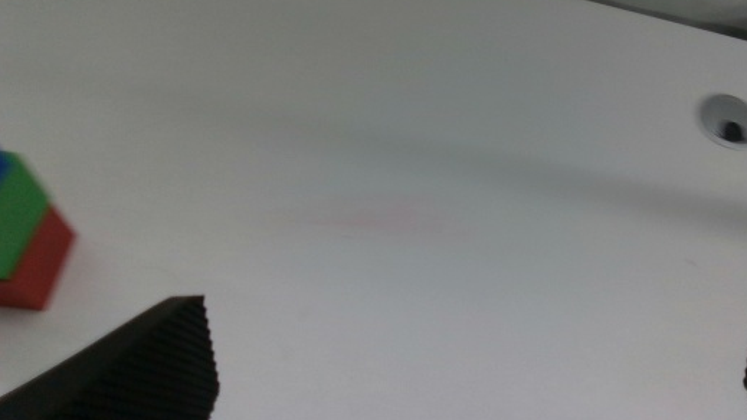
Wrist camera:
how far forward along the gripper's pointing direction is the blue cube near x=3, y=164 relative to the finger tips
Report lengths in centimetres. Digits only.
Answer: 19.8
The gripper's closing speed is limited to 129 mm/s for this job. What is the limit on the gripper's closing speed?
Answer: 129 mm/s
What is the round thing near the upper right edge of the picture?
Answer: It looks like a round grey fitting set in the white surface, with a dark spot in it.
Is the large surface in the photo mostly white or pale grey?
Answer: Yes, it is.
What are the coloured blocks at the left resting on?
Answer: The white surface.
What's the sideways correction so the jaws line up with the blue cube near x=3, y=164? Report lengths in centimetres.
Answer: 22.9 to the left
